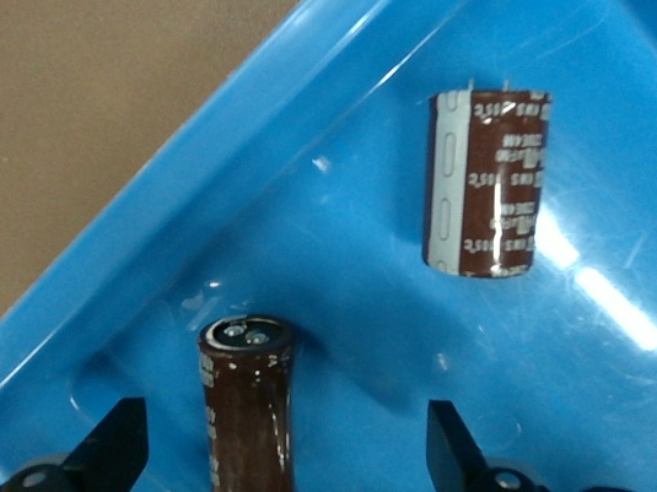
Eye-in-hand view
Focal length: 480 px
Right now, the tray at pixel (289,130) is 100 mm from the gripper tips.
